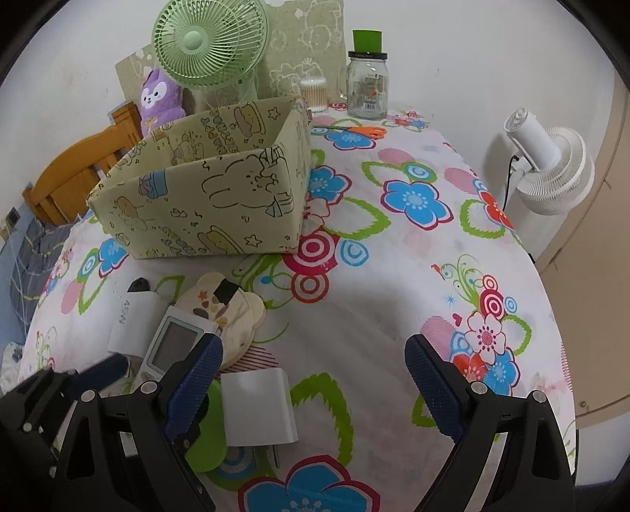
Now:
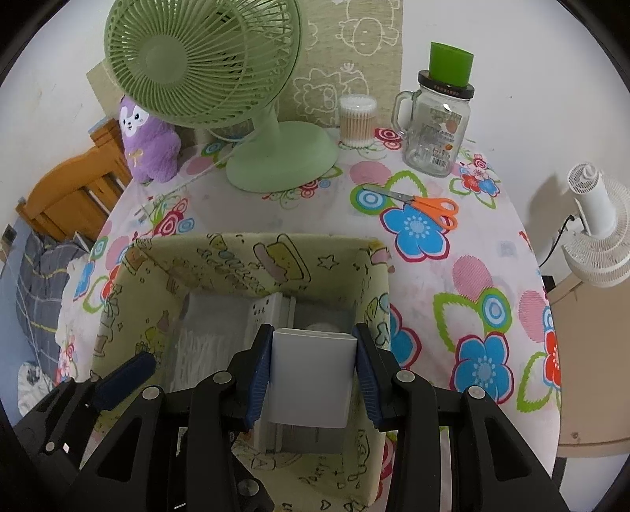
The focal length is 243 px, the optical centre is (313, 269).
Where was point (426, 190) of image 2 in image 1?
[361, 125]
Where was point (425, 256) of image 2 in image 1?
[355, 148]
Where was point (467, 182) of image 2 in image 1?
[397, 122]
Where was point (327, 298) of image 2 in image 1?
hidden
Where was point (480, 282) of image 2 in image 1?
[402, 158]
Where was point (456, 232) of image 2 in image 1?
[382, 139]
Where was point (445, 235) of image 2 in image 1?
[373, 141]
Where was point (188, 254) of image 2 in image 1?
[194, 125]
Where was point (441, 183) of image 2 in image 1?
[375, 122]
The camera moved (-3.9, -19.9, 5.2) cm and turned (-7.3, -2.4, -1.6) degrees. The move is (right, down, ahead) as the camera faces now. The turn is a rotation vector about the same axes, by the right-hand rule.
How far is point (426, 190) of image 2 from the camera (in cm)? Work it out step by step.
Same point in image 1: (361, 125)
Lens distortion: too large to triangulate
Estimated depth ≈ 28.4 cm
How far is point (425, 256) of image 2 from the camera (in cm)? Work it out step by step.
Same point in image 1: (355, 148)
Lens distortion: too large to triangulate
Estimated depth ≈ 23.7 cm
